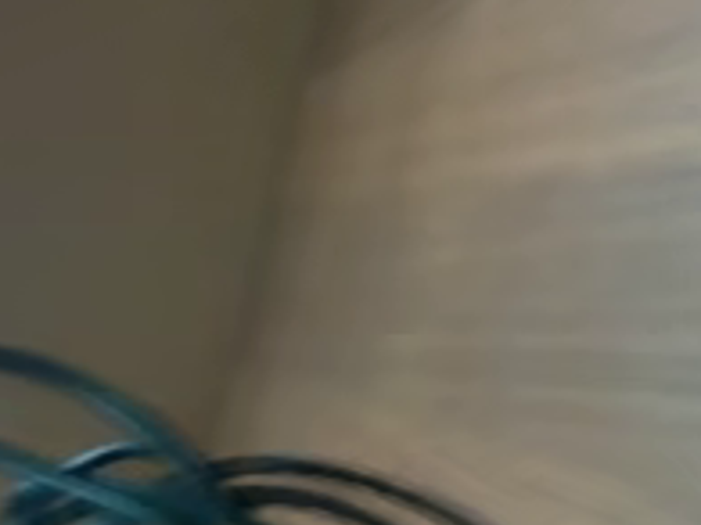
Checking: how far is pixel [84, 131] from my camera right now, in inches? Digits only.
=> 35.2
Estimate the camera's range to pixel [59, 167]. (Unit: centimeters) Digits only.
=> 88.9
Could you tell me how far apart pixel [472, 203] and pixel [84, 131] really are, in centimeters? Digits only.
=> 40.3
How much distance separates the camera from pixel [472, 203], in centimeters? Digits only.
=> 57.6
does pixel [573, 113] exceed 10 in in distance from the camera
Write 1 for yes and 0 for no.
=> 1
